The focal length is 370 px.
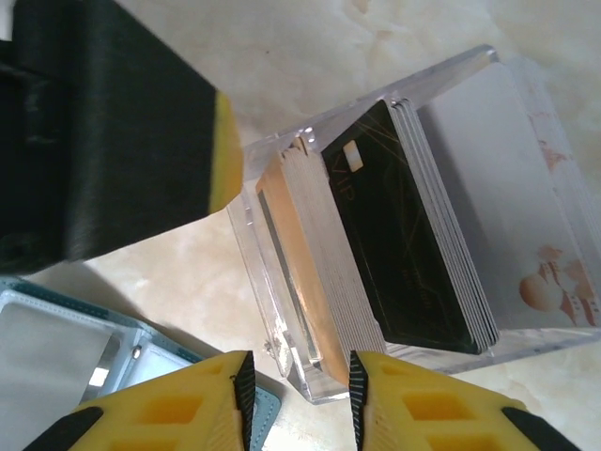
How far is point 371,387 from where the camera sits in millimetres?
74

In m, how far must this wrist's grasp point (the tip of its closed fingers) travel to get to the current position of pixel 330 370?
0.06

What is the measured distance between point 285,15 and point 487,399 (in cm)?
19.8

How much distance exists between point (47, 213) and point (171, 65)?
0.05 meters

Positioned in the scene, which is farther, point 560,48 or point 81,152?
point 560,48

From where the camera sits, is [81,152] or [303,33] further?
[303,33]

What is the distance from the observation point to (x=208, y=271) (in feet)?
0.63

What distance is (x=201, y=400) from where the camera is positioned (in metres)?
0.07

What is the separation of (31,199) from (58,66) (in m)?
0.03

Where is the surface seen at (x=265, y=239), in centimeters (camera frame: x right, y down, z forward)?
(-1.8, 0.5, 19.0)

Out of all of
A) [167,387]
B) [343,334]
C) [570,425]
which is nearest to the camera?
[167,387]

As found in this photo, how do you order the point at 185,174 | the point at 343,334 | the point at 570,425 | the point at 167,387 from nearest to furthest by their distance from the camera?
1. the point at 167,387
2. the point at 185,174
3. the point at 343,334
4. the point at 570,425

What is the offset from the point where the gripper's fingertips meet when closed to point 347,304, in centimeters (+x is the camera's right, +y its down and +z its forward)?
(1.6, -0.9, 3.6)

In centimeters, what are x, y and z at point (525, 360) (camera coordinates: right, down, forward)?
(10.8, 6.3, 17.6)

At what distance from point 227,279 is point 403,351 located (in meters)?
0.10

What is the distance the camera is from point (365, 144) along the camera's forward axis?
13.2 cm

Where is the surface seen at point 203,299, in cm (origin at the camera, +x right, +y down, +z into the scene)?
(-5.1, 3.6, 19.2)

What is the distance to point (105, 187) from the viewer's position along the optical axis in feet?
0.27

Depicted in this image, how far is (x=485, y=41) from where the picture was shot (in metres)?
0.18

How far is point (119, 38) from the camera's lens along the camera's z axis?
0.08m

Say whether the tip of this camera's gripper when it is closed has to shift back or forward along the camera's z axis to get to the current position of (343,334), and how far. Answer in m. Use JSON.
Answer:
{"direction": "forward", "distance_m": 0.035}

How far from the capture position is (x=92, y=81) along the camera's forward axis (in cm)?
7.6

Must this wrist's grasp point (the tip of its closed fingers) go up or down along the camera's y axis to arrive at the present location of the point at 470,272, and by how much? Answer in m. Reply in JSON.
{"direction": "up", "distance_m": 0.022}

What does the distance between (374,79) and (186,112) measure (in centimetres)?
12.2

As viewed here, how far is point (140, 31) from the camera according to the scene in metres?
0.09

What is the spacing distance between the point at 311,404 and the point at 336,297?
3.36 inches

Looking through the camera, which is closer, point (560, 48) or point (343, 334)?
point (343, 334)
